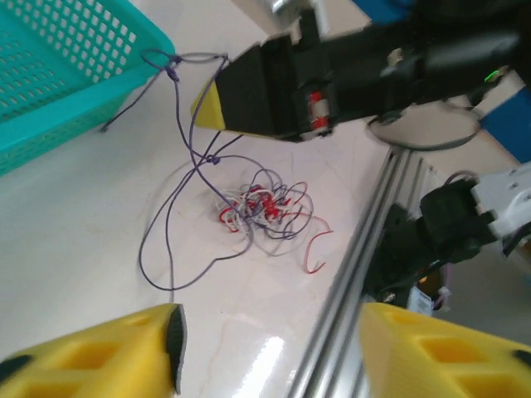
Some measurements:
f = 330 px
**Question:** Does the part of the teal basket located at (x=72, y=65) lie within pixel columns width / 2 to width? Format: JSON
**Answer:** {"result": "no"}

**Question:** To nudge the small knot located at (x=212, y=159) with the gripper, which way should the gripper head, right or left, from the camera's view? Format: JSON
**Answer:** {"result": "left"}

